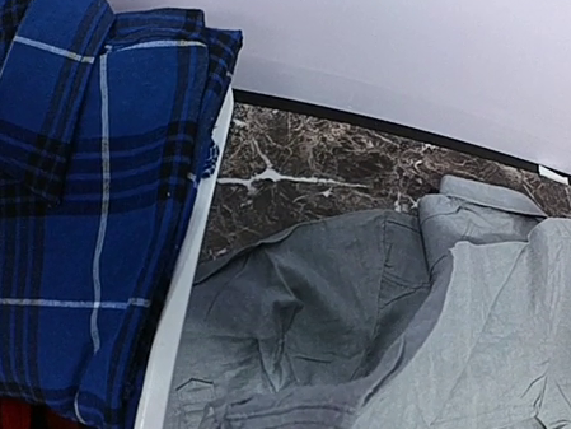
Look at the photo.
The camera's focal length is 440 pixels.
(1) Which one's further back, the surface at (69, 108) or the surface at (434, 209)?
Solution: the surface at (434, 209)
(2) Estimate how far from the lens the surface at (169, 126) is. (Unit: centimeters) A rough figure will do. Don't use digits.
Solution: nineteen centimetres
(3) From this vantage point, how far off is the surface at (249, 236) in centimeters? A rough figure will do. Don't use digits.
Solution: thirty-nine centimetres
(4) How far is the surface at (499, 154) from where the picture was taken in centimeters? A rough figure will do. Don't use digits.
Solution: fifty-five centimetres
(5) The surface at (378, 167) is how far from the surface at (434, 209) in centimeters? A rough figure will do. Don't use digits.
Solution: eight centimetres
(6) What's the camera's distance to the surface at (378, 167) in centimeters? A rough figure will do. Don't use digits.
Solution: forty-six centimetres
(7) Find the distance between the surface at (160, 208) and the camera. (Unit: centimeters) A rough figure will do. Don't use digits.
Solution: eighteen centimetres
